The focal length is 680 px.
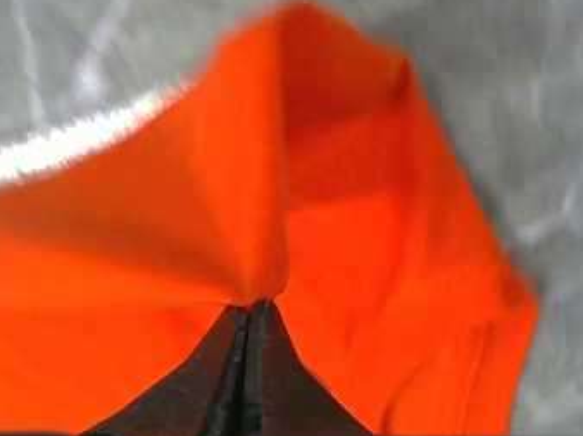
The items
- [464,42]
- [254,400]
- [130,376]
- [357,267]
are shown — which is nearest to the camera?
[254,400]

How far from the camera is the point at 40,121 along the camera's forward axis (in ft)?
0.97

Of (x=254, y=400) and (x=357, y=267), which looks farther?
(x=357, y=267)

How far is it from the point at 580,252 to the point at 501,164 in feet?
0.15

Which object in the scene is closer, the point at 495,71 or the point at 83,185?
the point at 495,71

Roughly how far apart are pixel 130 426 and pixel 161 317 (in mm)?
233

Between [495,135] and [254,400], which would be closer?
[254,400]

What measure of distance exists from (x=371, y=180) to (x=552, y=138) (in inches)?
2.74

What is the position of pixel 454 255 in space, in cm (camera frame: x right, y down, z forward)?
(6.4, 1.5, 26.7)

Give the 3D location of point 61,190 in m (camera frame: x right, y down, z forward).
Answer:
(-0.103, -0.012, 0.301)

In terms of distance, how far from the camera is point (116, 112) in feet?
0.95

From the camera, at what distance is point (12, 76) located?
29.5cm

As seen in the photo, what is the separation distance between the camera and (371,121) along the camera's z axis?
0.862 feet

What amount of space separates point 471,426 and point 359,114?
0.453 feet

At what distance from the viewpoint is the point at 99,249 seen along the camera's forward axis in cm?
29.4

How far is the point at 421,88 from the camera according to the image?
26.3cm

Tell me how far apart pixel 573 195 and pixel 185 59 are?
16.2 centimetres

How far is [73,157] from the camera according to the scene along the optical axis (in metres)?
0.30

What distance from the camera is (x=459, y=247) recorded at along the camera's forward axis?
26.7 cm

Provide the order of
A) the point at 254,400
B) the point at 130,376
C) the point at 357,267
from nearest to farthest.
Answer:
1. the point at 254,400
2. the point at 357,267
3. the point at 130,376

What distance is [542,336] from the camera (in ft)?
0.91

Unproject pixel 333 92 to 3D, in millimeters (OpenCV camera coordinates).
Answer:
(15, -46, 252)

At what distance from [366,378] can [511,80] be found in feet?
0.44
